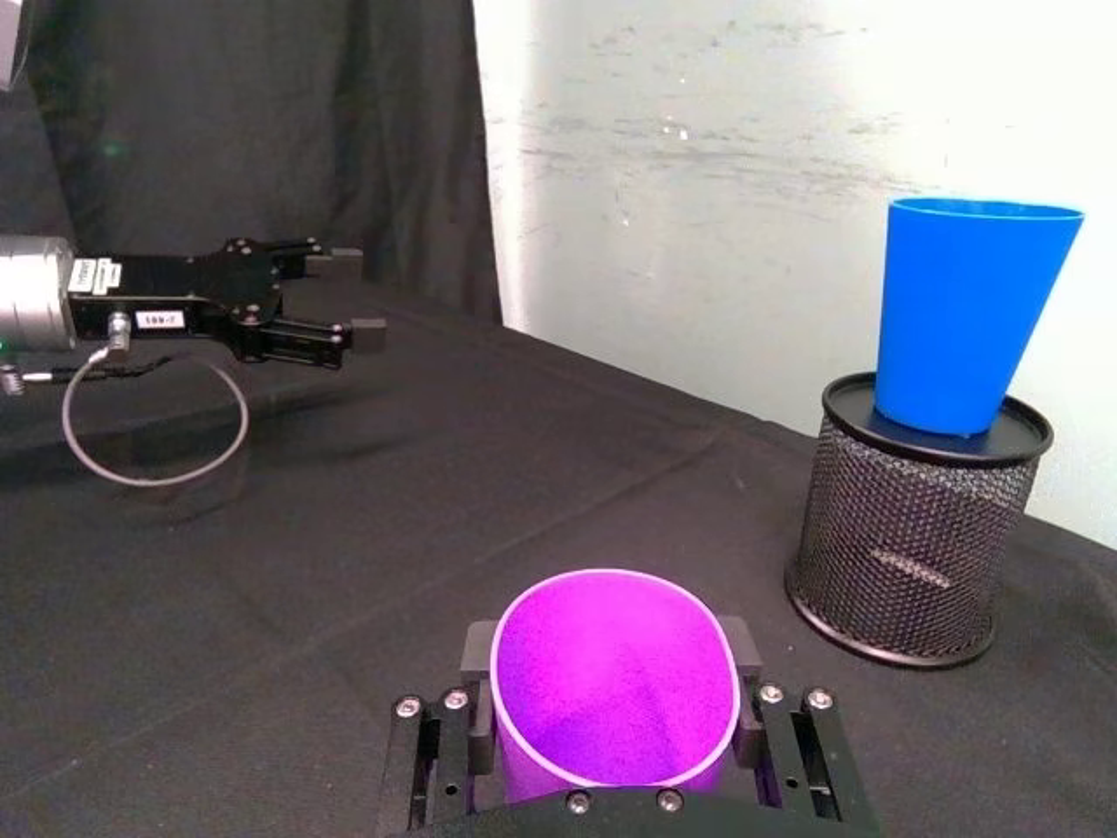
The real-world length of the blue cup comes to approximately 9.2cm.
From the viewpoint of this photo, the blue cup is 22.9cm away.
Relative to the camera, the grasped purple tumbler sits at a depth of 16.6cm.
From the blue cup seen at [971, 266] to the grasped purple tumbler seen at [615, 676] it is 18.0cm.
